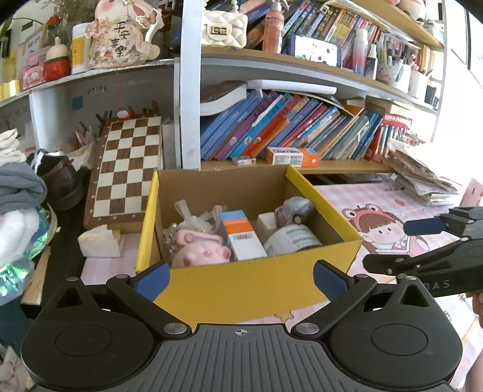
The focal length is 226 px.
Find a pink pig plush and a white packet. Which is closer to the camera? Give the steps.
Pink pig plush: at (205, 256), depth ≈ 22.5 cm
White packet: at (100, 241), depth ≈ 30.9 cm
Compare the depths: 22.5 < 30.9
Closer: pink pig plush
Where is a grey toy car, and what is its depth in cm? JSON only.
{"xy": [294, 211], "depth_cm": 29.9}
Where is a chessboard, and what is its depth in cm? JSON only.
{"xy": [126, 168], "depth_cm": 39.4}
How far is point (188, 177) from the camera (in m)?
0.360
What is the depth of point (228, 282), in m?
0.204
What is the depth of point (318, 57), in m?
0.464
